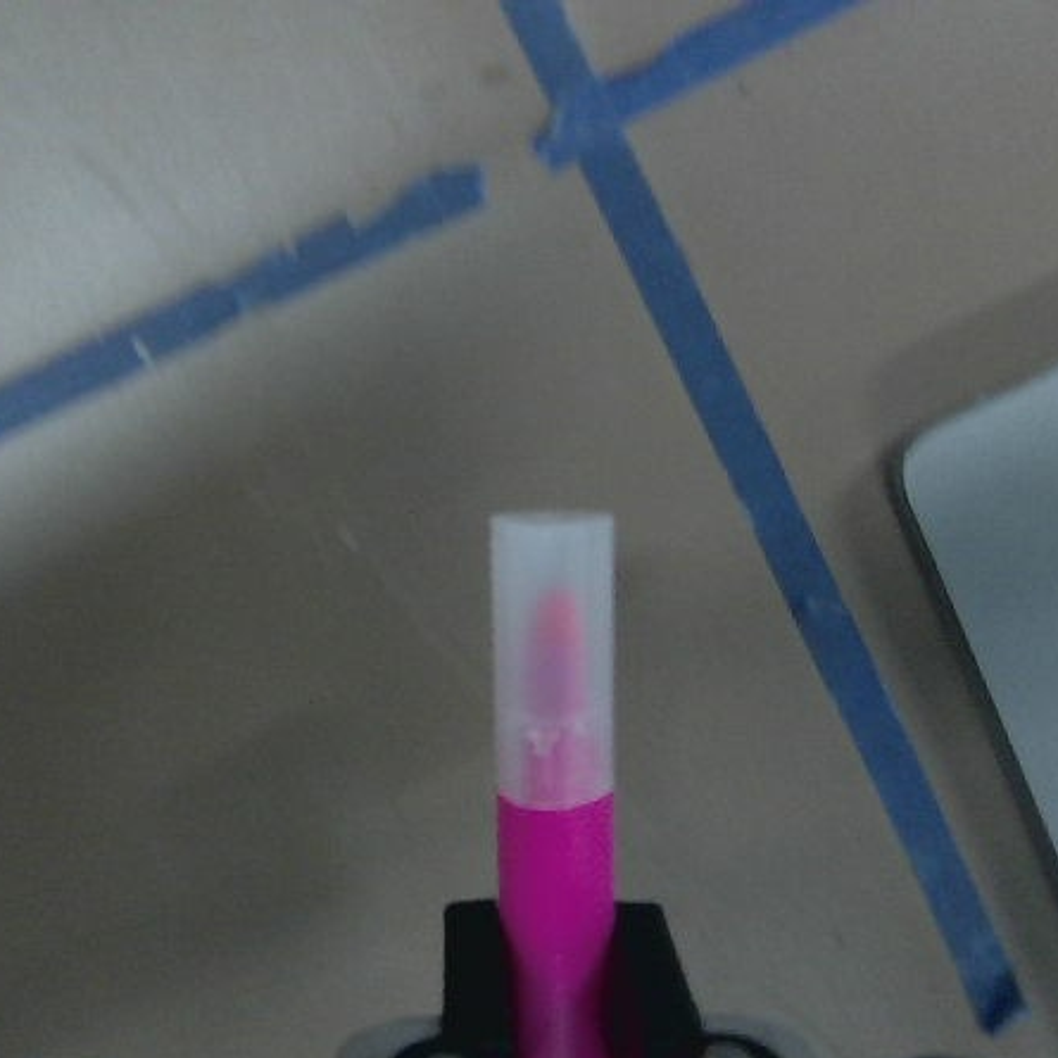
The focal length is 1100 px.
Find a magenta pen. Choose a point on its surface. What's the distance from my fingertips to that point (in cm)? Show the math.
Where the fingertips would meet: at (553, 970), depth: about 16.0 cm
Magenta pen: at (552, 559), depth: about 13.9 cm
Ahead = object depth - fingertip depth = 13.9 - 16.0 = -2.1 cm
Right of the fingertips: about -0.2 cm
Down from the fingertips: about -5.9 cm
Distance = sqrt(ahead^2 + right^2 + down^2) = sqrt((-2.1)^2 + (-0.2)^2 + (-5.9)^2) = 6.3 cm
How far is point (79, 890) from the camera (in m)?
0.220
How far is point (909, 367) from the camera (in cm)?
20.7
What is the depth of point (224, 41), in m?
0.196
